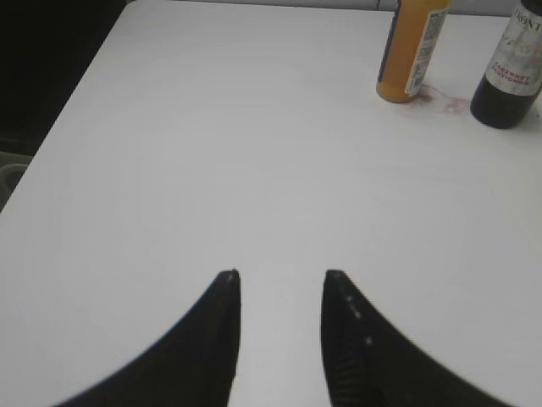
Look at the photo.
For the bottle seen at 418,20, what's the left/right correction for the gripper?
0.14m right

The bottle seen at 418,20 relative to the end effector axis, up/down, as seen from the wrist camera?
0.09m up

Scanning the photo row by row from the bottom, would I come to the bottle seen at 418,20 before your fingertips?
No

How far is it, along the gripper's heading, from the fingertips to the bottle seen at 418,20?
Around 0.36m

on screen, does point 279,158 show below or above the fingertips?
Above

